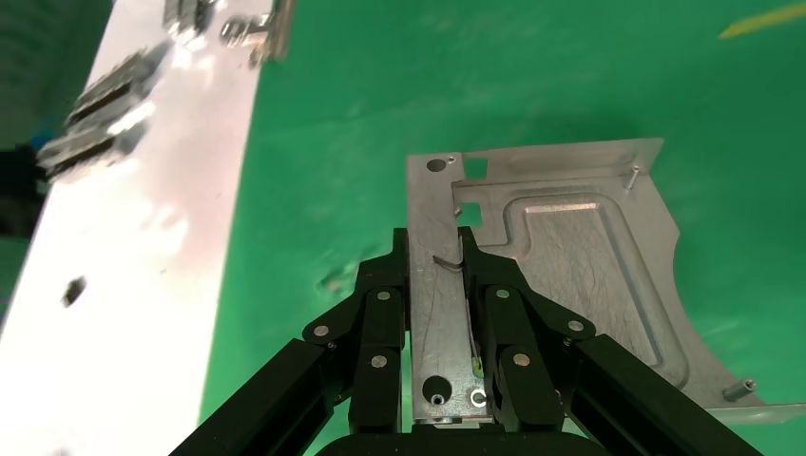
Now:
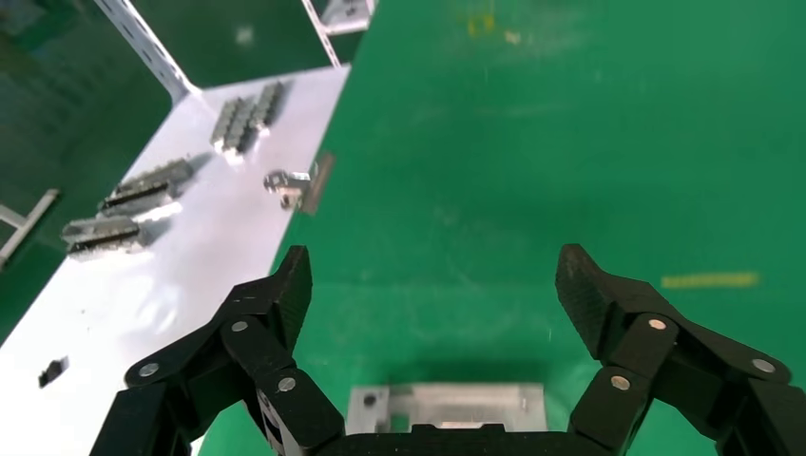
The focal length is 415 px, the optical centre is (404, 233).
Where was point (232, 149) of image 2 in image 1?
[189, 29]
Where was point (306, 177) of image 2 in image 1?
[269, 18]
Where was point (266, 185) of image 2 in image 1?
[225, 38]
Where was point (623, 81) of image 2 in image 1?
out of view
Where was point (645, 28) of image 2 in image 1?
out of view
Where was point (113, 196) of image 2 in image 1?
[79, 110]
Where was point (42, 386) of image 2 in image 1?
[67, 306]
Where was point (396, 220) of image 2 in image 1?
[380, 40]
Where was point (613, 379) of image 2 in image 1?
on the gripper
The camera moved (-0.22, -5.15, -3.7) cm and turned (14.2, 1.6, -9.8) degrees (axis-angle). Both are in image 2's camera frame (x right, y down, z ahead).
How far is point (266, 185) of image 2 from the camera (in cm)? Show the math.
In image 1: (225, 38)
Lens distortion: small
With the camera's turn undone = (225, 38) rotated by (-14.2, -1.6, 9.8) degrees = (252, 125)
Shift in y = 125 - 185 = -60 px
Pixels from centre = 125 - 233 = -108 px
Depth = (focal length * move down - pixels from centre * move ahead) / shift = (415 * (-5.15) - (-108) * (-3.7)) / (-60) = (-2137.25 - 399.6) / (-60) = -2536.85 / (-60) = 42.3 cm
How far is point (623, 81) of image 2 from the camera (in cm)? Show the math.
In image 1: out of view, so can't triangulate
Estimated depth ~ 37.9 cm
